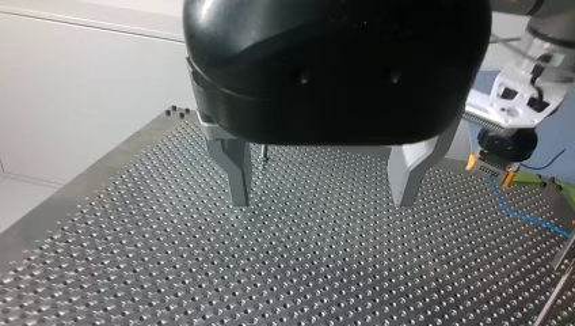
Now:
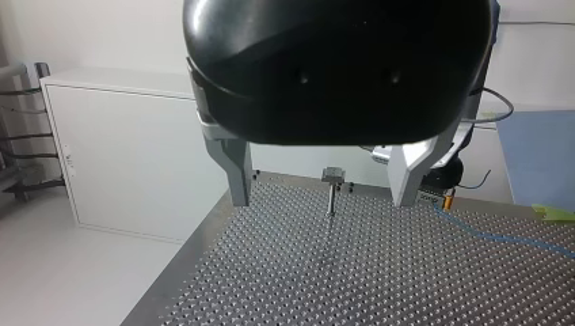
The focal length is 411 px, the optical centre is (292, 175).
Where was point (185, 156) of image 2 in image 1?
[121, 101]
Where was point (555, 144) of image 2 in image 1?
hidden
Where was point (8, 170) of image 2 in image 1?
out of view
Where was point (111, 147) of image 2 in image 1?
[37, 85]
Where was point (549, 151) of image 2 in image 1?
hidden
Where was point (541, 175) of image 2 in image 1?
hidden
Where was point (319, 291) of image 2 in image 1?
[229, 241]
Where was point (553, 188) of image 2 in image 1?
hidden
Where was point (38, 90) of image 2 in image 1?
out of view
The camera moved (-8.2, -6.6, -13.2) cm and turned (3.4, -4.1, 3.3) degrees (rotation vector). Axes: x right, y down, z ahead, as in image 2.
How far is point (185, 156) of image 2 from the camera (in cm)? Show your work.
In image 1: (121, 101)
Lens distortion: small
Without the rotation = (121, 101) rotated by (-3.4, 4.1, -3.3) degrees = (153, 136)
Shift in x = 153 − 185 = -32 px
Pixels from centre = 153 − 292 = -139 px
Depth = (focal length × move right − pixels from centre × move ahead) ÷ shift = (411 × (-8.2) − (-139) × (-13.2)) ÷ (-32) = (-3370.2 − 1834.8) ÷ (-32) = -5205 ÷ (-32) = 162.7 cm
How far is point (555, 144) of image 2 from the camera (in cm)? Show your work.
In image 1: hidden, so can't triangulate
Depth by eye ≈ 116.7 cm
